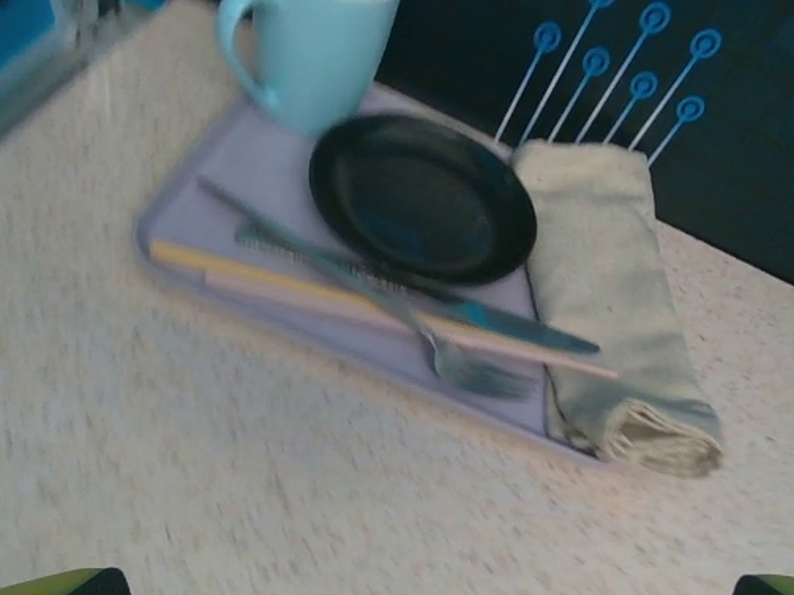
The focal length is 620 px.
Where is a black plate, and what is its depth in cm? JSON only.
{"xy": [420, 198], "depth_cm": 39.3}
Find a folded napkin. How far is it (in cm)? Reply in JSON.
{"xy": [610, 318], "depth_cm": 38.4}
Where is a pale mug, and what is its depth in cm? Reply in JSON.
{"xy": [318, 56], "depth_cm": 35.1}
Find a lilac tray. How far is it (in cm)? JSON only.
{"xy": [176, 213], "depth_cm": 34.1}
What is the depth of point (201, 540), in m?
0.267
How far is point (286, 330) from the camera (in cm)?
32.7
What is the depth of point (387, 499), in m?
0.303
